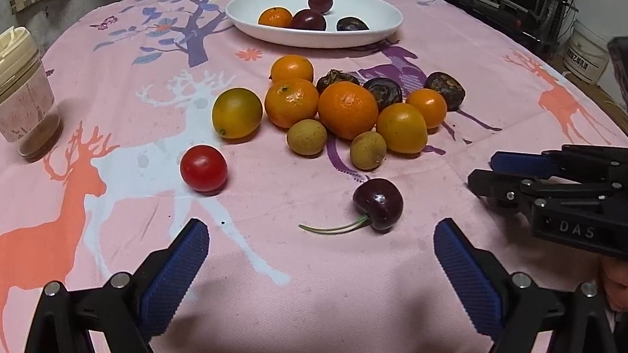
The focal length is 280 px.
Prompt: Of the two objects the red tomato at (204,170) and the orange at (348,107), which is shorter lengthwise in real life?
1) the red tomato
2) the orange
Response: 1

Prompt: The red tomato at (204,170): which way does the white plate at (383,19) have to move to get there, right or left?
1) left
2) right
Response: 1

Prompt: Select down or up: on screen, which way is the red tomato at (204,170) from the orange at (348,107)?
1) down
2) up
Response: 1

